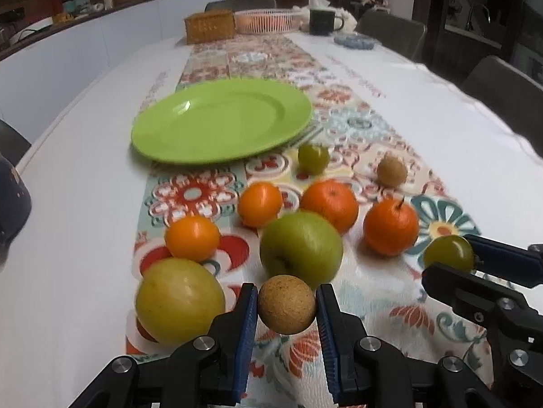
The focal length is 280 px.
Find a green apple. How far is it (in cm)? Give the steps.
Pixel: (300, 243)
Edges: (263, 235), (341, 259)
Span in pixels = sqrt((341 - 263)^2 + (259 - 235)^2) = 82 px
Actual span: about 4.6 cm
Depth = focal length * actual span / span in pixels = 280 * 4.6 / 82 = 15.7 cm
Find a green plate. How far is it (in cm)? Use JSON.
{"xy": [213, 121], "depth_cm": 31.6}
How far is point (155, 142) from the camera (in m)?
0.272
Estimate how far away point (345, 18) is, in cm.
83.8
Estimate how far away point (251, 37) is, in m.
0.752
